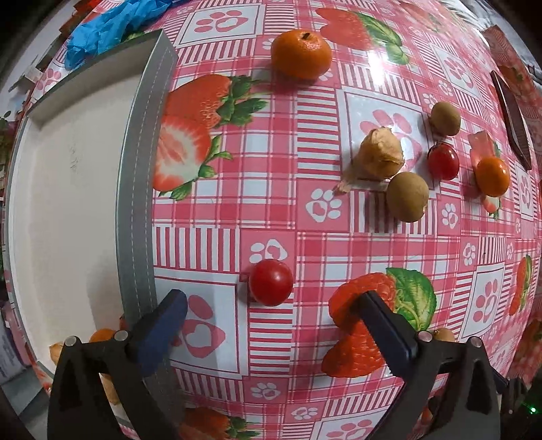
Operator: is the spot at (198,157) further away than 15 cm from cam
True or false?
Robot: false
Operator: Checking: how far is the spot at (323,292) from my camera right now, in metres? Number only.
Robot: 0.112
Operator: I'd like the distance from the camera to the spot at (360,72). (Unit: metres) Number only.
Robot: 0.109
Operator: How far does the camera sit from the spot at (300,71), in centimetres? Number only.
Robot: 9.5
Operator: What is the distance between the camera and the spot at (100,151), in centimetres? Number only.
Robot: 10.6
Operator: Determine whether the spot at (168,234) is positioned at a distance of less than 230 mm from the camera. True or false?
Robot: true
